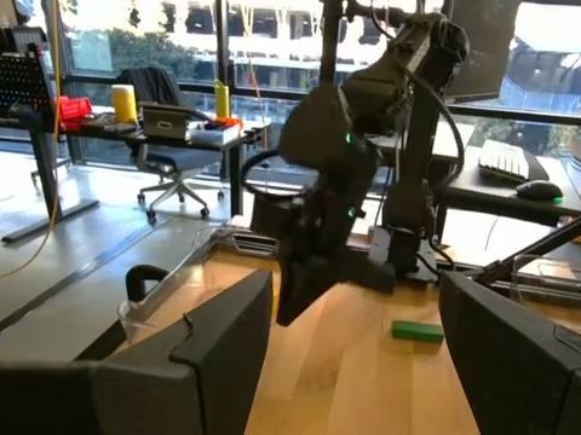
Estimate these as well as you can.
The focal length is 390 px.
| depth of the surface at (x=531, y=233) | 100 centimeters |
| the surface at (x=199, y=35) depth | 348 centimeters |
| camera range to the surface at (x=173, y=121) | 209 centimeters |
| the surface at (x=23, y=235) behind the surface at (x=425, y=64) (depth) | 226 centimeters |
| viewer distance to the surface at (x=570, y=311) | 64 centimeters |
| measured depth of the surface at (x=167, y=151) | 310 centimeters |
